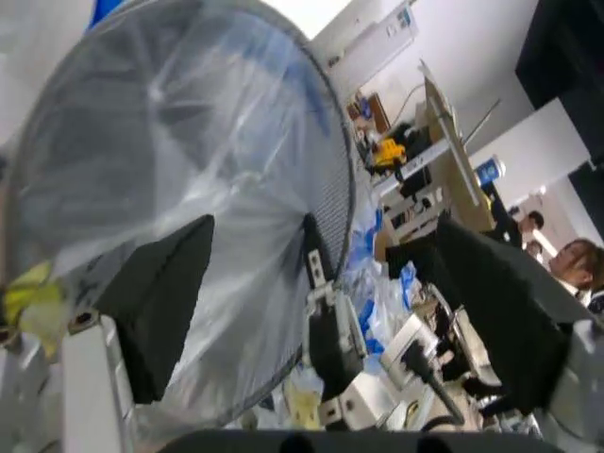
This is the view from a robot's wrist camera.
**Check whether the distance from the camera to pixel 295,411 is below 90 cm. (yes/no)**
Yes.

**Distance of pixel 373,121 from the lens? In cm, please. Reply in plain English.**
The distance between the lens and pixel 373,121 is 403.3 cm.

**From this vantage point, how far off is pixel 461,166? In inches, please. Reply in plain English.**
The camera sees pixel 461,166 at a depth of 54.4 in.

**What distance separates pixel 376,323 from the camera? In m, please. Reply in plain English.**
In this image, the depth of pixel 376,323 is roughly 0.913 m.

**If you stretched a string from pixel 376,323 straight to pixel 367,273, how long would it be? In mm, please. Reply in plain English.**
The segment joining pixel 376,323 and pixel 367,273 has a length of 120 mm.

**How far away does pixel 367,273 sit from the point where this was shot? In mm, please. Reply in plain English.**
From the viewpoint of this photo, pixel 367,273 is 968 mm away.

